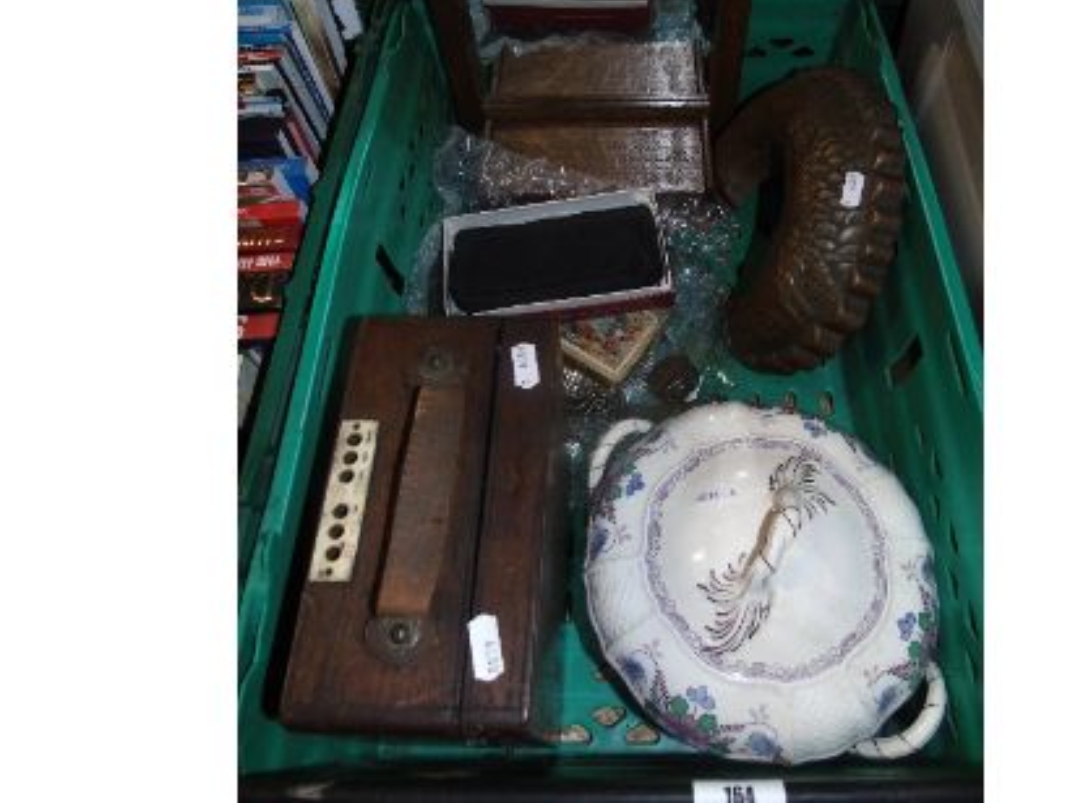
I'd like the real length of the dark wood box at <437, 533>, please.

25.2 cm.

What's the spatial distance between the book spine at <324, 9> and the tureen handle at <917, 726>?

74.7 cm.

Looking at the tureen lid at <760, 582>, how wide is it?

21.8 cm.

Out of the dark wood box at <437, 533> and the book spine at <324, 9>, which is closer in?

The dark wood box.

